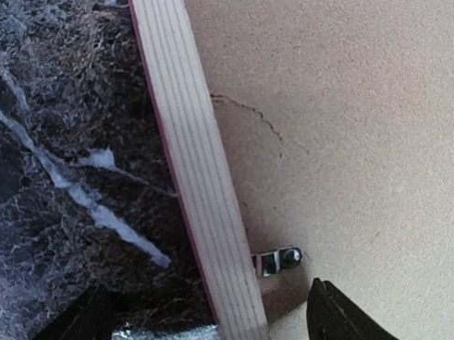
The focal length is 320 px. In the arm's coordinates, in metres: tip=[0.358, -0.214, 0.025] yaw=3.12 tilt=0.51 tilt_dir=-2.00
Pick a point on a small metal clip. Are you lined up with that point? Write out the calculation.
Small metal clip: at (286, 258)
Where the gripper would land: (207, 296)
Error right in the picture ≈ 0.030 m
Error up in the picture ≈ 0.010 m
Picture right, in the arm's axes = (cos(yaw), sin(yaw)) = (cos(3.12), sin(3.12)) = (-1.000, 0.022)
Picture up, in the arm's axes = (-sin(yaw), cos(yaw)) = (-0.022, -1.000)
Move = error right × picture right + error up × picture up = 0.030 × (-1.000, 0.022) + 0.010 × (-0.022, -1.000) = (-0.030, -0.009) m
Goal = tip + move = (0.358, -0.214) + (-0.030, -0.009) = (0.328, -0.223) m
Distance to move = √((-0.030)² + (-0.009)²) = 0.031 m
Lined up (within 0.02 m)? 0.031 ≥ 0.02, so no
